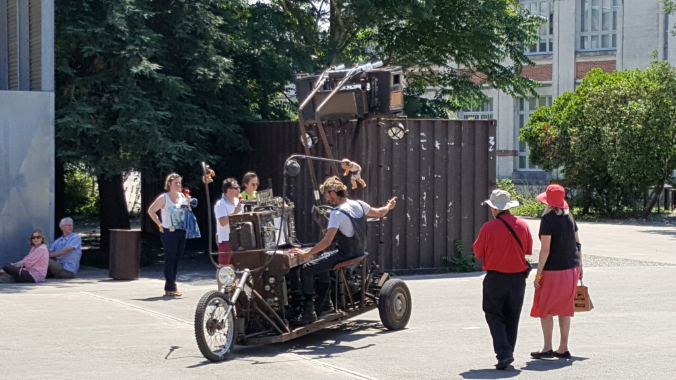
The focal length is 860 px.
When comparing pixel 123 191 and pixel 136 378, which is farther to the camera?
pixel 123 191

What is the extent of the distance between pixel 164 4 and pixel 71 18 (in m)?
1.85

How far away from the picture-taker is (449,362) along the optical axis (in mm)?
7875

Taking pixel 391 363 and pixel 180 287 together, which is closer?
pixel 391 363

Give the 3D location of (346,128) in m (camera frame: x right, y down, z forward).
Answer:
(0.14, -1.03, 14.62)

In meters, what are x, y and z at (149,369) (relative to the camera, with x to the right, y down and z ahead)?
(-1.66, 1.58, 7.64)

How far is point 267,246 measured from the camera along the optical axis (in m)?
8.83

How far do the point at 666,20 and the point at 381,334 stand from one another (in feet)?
102

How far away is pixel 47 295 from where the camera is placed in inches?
469

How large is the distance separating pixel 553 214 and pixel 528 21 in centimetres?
1444

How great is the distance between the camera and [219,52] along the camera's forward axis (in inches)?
653

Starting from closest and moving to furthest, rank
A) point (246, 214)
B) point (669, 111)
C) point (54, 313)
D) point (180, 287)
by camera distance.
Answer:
point (246, 214) < point (54, 313) < point (180, 287) < point (669, 111)

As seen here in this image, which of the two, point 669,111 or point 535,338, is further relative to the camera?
point 669,111

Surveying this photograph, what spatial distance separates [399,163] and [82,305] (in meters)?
5.88

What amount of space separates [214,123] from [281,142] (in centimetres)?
129

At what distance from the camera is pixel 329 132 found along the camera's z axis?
14.4 m

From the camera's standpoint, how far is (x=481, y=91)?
2316cm

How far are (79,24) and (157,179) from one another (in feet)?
10.7

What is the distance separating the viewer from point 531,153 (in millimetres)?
30516

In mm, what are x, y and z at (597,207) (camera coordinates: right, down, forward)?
(8798, 594, 29359)

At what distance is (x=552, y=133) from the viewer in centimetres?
2956

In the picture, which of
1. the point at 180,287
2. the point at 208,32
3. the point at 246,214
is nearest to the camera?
the point at 246,214

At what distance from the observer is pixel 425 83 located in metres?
22.6
